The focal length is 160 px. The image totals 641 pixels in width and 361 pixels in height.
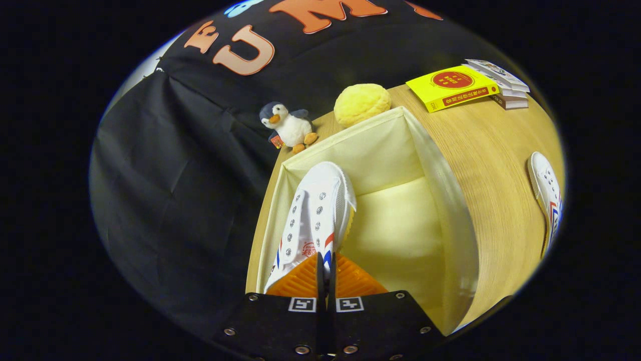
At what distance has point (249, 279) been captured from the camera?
372mm

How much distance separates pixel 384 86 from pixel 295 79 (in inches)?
14.95

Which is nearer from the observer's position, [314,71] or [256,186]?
[314,71]

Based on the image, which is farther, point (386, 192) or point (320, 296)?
point (386, 192)

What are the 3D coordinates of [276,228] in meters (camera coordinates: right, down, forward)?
(-0.064, 0.060, 0.195)

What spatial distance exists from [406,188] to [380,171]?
2.92 inches

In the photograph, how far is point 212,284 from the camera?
512 mm

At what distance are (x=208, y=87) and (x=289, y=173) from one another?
0.920 meters

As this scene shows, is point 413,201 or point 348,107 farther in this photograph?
point 348,107

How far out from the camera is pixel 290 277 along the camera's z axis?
0.093 m

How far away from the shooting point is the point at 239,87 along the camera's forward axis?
23.64 inches

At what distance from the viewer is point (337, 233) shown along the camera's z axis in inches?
5.26

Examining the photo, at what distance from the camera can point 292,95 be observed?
649 mm

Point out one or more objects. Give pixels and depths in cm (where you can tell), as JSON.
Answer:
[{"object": "small plush penguin", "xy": [288, 127], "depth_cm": 51.1}, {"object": "open storage box", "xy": [450, 210]}, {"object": "white canvas shoe", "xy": [316, 215]}, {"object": "yellow book", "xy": [452, 87]}, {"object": "desk", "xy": [501, 165]}]

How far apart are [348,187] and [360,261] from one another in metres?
0.172

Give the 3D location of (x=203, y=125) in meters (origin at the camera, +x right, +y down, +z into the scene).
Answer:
(-0.684, -0.394, 0.658)

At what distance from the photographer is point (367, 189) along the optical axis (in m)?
0.290

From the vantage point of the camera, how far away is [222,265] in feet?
2.020
